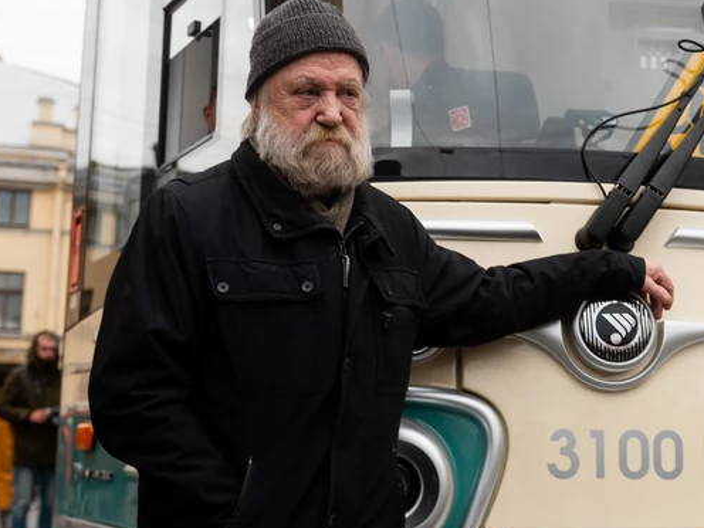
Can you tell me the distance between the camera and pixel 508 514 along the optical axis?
2.98m

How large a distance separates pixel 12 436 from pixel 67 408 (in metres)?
7.17

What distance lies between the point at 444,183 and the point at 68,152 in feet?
169

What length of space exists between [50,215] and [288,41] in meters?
50.2

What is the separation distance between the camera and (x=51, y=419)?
9.96m

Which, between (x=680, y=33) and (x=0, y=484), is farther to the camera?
(x=0, y=484)

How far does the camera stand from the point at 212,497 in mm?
2435

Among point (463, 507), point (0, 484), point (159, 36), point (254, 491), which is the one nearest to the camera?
point (254, 491)

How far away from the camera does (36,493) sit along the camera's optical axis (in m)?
10.7

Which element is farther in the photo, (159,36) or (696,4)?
(159,36)

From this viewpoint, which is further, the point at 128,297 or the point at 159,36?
the point at 159,36

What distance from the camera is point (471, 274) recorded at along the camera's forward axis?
2899 mm

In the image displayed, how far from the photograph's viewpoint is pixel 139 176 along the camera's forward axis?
14.2ft

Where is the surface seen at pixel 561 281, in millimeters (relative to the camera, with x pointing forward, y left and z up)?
(2919, -439, -38)

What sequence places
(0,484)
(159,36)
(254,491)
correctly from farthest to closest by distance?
(0,484)
(159,36)
(254,491)

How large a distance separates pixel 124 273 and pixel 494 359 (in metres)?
0.85

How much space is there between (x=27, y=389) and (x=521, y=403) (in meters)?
7.52

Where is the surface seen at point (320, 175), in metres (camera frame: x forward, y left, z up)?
(2.69, 0.06, 0.17)

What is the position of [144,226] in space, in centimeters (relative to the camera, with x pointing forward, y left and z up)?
(263, 38, 7)

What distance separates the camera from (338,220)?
273cm

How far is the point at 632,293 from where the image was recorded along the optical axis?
2996 mm

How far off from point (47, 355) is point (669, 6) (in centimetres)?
742

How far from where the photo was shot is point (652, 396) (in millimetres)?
3011
